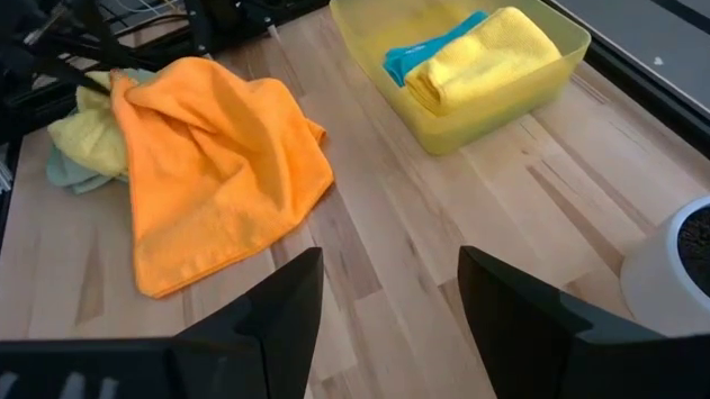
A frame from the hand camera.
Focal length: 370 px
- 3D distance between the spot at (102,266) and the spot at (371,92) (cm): 36.6
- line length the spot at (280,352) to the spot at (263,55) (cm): 54.1
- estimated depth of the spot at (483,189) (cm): 35.7
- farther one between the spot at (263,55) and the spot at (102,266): spot at (263,55)
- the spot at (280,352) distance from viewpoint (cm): 6.7
